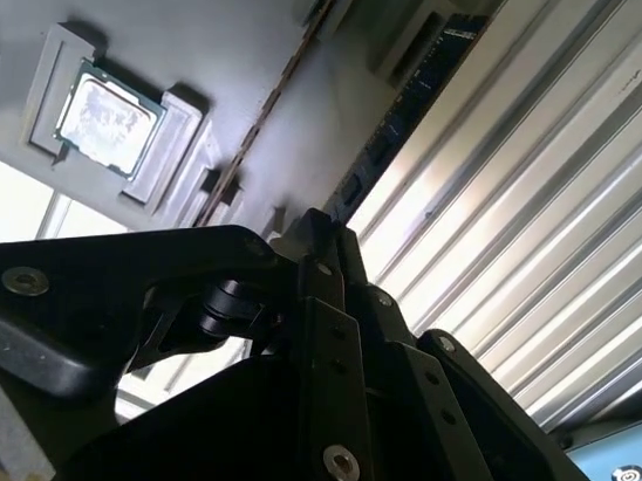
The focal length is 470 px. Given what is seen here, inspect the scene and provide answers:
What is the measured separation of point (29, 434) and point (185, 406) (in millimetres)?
21

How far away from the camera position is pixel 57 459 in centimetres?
5.8

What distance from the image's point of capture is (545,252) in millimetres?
243

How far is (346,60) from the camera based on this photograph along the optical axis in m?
0.193

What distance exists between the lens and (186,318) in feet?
0.331

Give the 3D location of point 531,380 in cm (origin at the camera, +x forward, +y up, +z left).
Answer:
(28.2, -8.6, -12.8)

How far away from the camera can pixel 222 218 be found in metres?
0.217

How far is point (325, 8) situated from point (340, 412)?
0.163 metres

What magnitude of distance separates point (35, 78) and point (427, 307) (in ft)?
0.706

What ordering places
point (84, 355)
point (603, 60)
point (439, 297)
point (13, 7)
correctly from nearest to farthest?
point (84, 355), point (13, 7), point (603, 60), point (439, 297)

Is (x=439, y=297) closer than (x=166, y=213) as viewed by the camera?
No

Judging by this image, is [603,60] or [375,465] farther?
[603,60]

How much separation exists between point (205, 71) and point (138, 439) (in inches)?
6.49

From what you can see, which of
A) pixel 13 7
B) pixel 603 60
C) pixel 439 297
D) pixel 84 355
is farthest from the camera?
pixel 439 297

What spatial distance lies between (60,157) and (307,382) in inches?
7.16

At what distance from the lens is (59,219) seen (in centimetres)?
23.2

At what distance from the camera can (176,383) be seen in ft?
0.929

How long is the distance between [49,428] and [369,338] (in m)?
0.065

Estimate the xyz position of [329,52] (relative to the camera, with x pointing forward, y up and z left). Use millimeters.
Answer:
(191, 77, -3)

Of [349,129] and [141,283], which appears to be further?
[349,129]

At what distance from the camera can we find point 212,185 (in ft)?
0.694

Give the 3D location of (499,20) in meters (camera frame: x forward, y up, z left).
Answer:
(0.195, 0.091, -0.074)

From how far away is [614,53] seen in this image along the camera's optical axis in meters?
0.201
